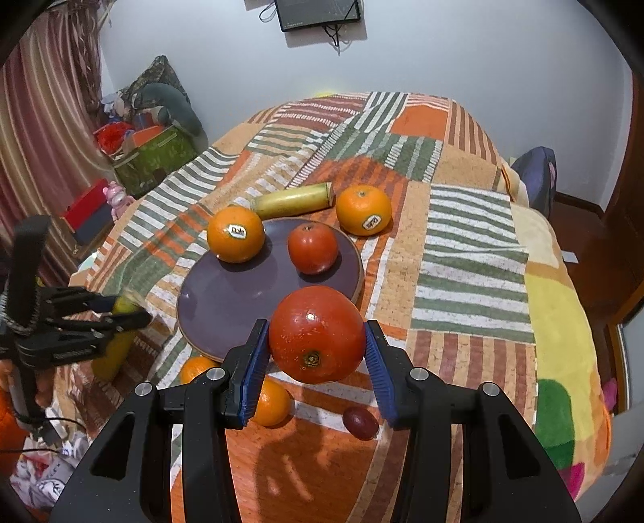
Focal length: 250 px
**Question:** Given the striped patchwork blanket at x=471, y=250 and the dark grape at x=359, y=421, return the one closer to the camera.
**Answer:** The dark grape.

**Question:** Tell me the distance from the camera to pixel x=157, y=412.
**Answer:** 5.6cm.

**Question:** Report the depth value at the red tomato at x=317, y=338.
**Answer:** 9.5cm.

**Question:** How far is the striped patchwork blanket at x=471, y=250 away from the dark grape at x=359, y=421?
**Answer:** 20.7cm.

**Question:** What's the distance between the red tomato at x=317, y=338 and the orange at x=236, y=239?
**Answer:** 18.1cm.

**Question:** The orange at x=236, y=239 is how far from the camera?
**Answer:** 24.6cm.

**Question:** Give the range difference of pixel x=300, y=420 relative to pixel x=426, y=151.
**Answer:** -22.4cm.

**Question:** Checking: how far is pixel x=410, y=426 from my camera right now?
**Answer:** 6.2cm.

